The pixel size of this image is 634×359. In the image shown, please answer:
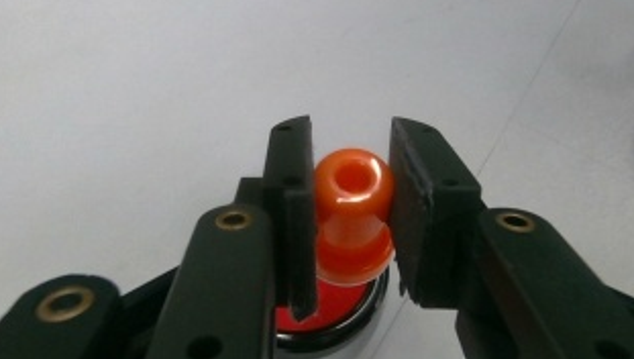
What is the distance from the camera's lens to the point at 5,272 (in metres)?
0.16

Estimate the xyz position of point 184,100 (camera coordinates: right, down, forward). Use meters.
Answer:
(-0.066, -0.039, 0.221)

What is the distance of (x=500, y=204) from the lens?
0.660 feet

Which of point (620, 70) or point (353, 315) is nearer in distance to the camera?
point (353, 315)

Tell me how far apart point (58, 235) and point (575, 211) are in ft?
0.73

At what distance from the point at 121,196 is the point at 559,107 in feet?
0.77

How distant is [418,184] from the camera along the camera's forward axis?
0.09 m

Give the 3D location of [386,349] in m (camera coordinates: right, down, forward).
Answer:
(0.025, 0.061, 0.155)

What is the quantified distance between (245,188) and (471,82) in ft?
0.66

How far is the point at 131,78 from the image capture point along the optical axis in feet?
0.75

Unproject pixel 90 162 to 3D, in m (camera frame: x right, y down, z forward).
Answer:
(-0.098, -0.007, 0.193)

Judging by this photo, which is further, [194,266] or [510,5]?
[510,5]

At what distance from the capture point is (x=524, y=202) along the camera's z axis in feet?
0.67

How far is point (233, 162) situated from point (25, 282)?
0.09 meters

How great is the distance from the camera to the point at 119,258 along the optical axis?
16.6 centimetres

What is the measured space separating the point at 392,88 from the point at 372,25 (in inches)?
2.33

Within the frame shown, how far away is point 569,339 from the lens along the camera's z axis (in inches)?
2.04

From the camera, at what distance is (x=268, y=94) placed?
0.757 feet

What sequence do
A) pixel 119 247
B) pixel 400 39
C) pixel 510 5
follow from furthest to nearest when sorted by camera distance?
pixel 510 5 → pixel 400 39 → pixel 119 247

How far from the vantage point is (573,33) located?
0.982ft

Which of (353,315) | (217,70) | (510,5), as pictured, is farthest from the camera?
(510,5)

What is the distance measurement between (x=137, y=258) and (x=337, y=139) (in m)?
0.10

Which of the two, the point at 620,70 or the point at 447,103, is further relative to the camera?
the point at 620,70
